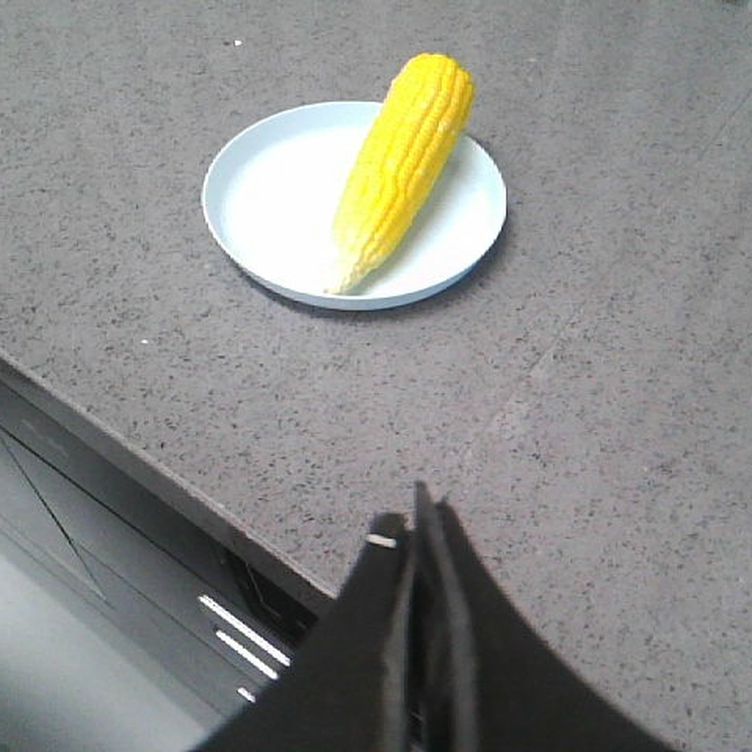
Operator: What's the actual width across the corn, in centimetres?
Robot: 4.5 cm
Operator: The corn — depth, in centimetres?
Robot: 45.0 cm
